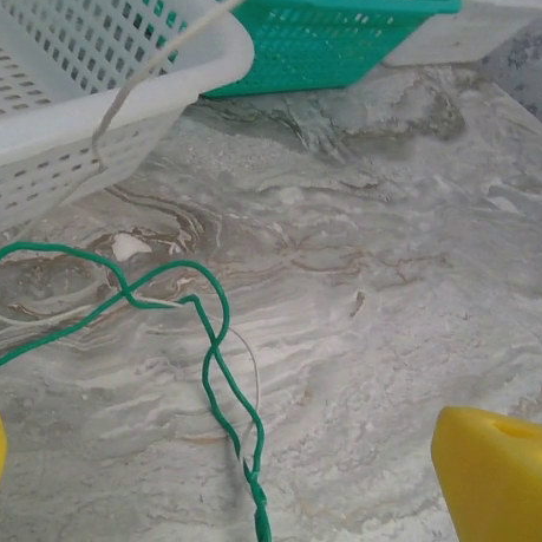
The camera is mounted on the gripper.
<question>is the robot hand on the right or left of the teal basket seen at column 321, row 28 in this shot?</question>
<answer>left</answer>
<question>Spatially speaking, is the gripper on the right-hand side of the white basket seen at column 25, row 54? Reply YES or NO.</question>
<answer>YES</answer>
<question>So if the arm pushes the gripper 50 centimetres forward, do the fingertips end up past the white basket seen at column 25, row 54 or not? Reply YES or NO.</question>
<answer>YES</answer>
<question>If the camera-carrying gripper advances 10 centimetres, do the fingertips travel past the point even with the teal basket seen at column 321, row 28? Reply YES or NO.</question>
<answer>NO</answer>
